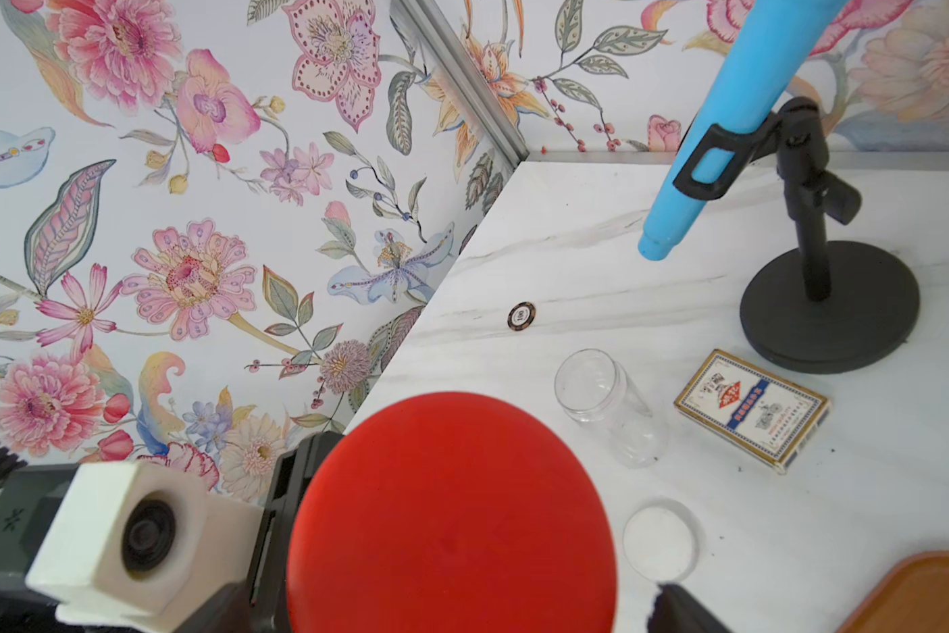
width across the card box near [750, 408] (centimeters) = 6.0
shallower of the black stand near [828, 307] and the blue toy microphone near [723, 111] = blue toy microphone
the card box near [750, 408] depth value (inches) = 14.1
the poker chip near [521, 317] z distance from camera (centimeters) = 59.6
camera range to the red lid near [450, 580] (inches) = 3.3
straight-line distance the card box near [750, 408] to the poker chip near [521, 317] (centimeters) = 29.2
